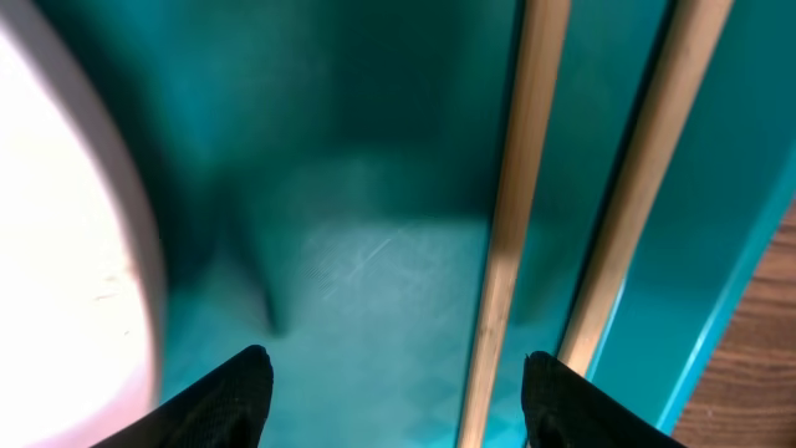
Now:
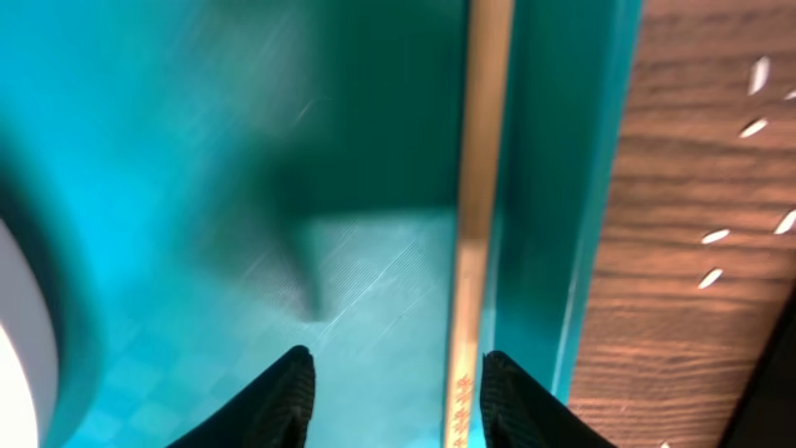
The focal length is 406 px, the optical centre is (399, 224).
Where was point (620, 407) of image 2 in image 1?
[706, 412]
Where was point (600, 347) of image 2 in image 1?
hidden
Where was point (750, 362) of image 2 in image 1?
out of view
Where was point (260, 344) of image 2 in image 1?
[368, 328]
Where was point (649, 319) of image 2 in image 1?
[760, 325]
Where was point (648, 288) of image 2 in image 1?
[768, 293]
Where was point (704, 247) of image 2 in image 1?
out of view
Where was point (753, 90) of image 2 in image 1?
out of view
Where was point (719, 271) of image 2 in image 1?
out of view
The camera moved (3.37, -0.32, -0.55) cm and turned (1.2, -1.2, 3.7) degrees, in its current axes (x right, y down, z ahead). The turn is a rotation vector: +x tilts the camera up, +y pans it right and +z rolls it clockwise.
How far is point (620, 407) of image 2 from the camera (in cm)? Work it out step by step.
Same point in image 1: (706, 412)
Lens distortion: small
With the camera's turn undone = (706, 412) rotated by (-1.2, 1.2, -3.7) degrees = (735, 405)
Disparity in x = 735 - 620 = 115 px
Pixels from centre = 735 - 399 = 336 px
Depth = (focal length * move right - pixels from centre * move ahead) / disparity = (406 * 3.37 - 336 * (-0.55)) / 115 = (1368.22 - (-184.8)) / 115 = 1553.02 / 115 = 13.5 cm
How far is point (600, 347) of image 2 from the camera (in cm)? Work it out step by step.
Same point in image 1: hidden, so can't triangulate
Estimated depth: about 11.9 cm
